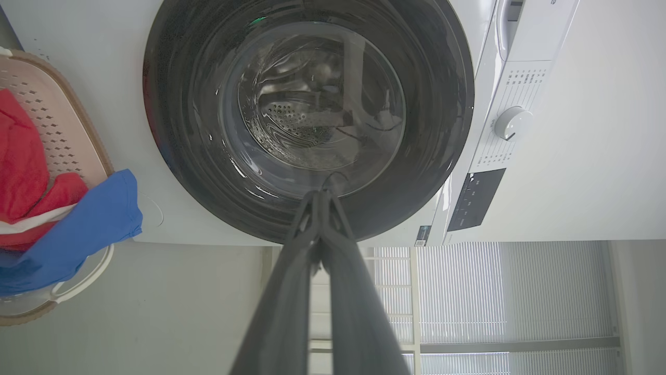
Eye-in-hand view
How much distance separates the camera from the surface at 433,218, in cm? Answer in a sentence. The distance between the lens and the surface at 433,218 is 54.3 cm.
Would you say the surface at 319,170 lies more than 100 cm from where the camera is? no
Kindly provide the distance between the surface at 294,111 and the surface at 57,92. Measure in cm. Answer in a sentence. The segment joining the surface at 294,111 and the surface at 57,92 has a length of 34.2 cm.
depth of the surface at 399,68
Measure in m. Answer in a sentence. The surface at 399,68 has a depth from the camera of 0.366 m.
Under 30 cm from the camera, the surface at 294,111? no
